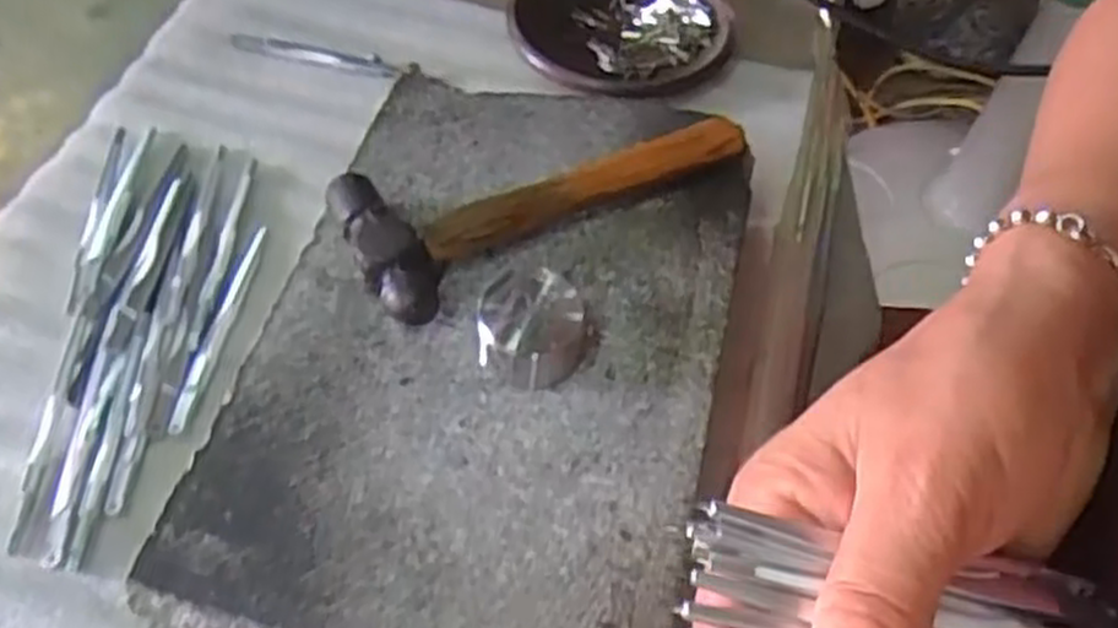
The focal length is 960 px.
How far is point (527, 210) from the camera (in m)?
0.340
